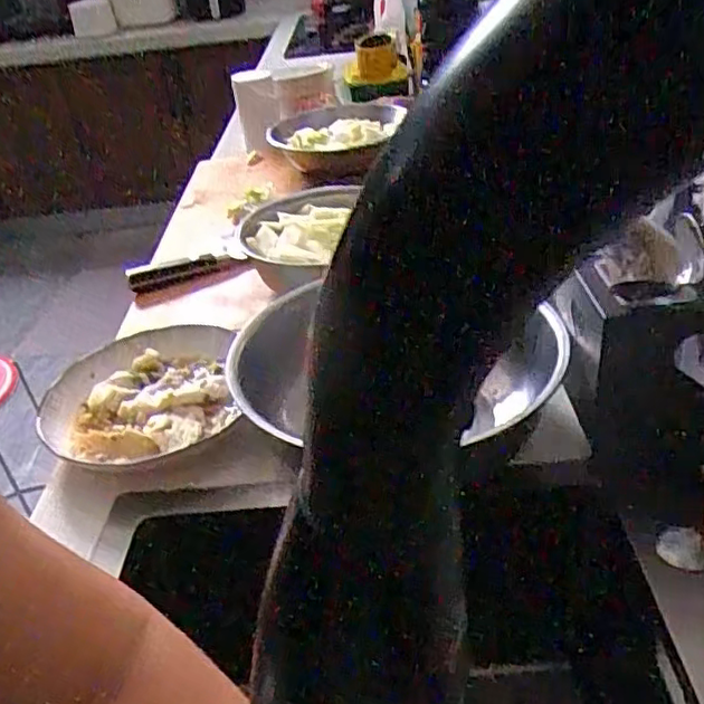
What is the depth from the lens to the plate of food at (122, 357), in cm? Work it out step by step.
Edges: (38, 437), (233, 331)
Physical span across the line of sight ~ 19.9 cm
Span in pixels = sqrt((233 - 38)**2 + (437 - 331)**2) = 222 px
Focal length ~ 690 px
Depth = focal length * physical span / span in pixels = 690 * 19.9 / 222 = 61.9 cm
